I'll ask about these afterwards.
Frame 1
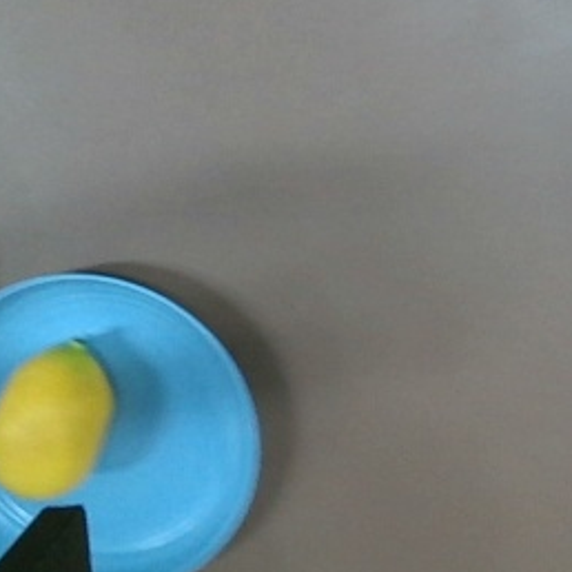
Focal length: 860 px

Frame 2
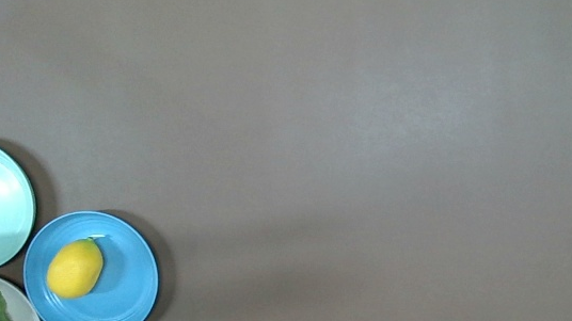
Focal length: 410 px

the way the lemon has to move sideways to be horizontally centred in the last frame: right.
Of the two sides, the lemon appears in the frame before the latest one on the left.
